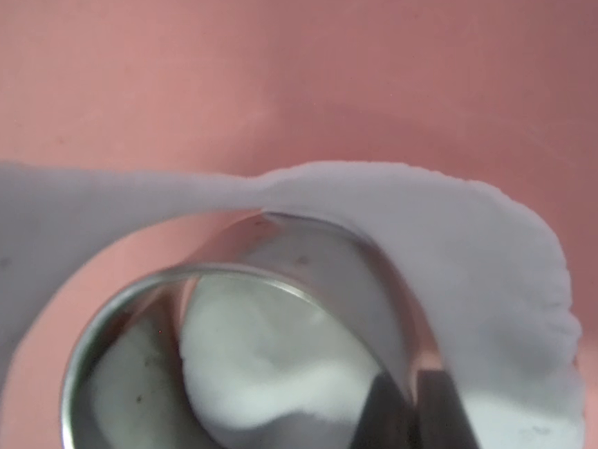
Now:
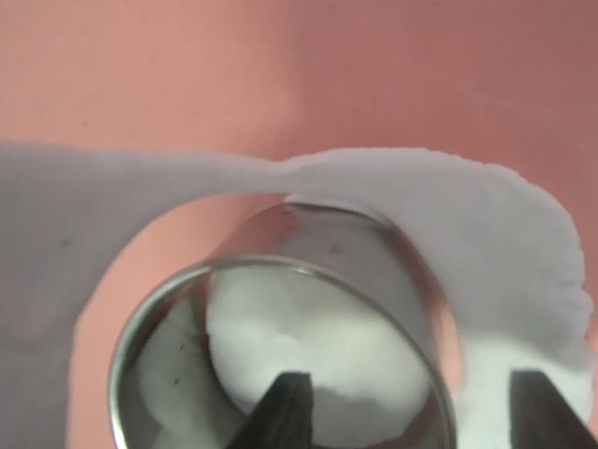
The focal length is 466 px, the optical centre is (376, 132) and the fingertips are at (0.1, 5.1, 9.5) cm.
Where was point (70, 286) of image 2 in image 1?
[7, 310]
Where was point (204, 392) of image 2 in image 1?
[171, 412]
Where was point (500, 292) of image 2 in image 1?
[482, 314]
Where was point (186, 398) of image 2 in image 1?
[149, 418]
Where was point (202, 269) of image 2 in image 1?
[161, 278]
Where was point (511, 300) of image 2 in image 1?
[493, 322]
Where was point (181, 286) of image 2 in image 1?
[141, 296]
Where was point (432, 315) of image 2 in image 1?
[409, 336]
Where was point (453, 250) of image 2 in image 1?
[432, 269]
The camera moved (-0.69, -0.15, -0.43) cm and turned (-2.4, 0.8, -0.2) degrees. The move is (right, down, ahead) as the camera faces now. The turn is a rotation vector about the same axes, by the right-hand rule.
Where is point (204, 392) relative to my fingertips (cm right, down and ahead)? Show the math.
Match in image 1: (171, 412)
Lens distortion: small
Corrected for the turn = (171, 412) rotated by (2.4, -0.8, 0.2) degrees = (167, 387)
Parallax in x = 167 - 204 = -37 px
Pixels from centre = 167 - 376 = -209 px
Depth = (focal length * move right - pixels from centre * move ahead) / parallax = (466 * (-0.69) - (-209) * (-0.43)) / (-37) = (-321.54 - 89.87) / (-37) = -411.41 / (-37) = 11.1 cm
Right of the camera: about -4.1 cm
Down from the camera: about 5.8 cm
Offset = (right, down, depth) - fingertips = (-4.1, 5.8, 11.1) - (0.1, 5.1, 9.5) = (-4.2, 0.7, 1.6) cm
Between the fingers? maybe
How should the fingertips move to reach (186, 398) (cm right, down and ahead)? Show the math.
Match in image 1: (149, 418)
Lens distortion: small
Corrected for the turn = (149, 418) rotated by (2.4, -0.8, 0.2) degrees = (146, 393)
Parallax in x = 146 - 186 = -40 px
Pixels from centre = 146 - 376 = -230 px
Depth = (focal length * move right - pixels from centre * move ahead) / parallax = (466 * (-0.69) - (-230) * (-0.43)) / (-40) = (-321.54 - 98.9) / (-40) = -420.44 / (-40) = 10.5 cm
Right of the camera: about -4.3 cm
Down from the camera: about 5.6 cm
Offset = (right, down, depth) - fingertips = (-4.3, 5.6, 10.5) - (0.1, 5.1, 9.5) = (-4.4, 0.5, 1.0) cm
Between the fingers? maybe
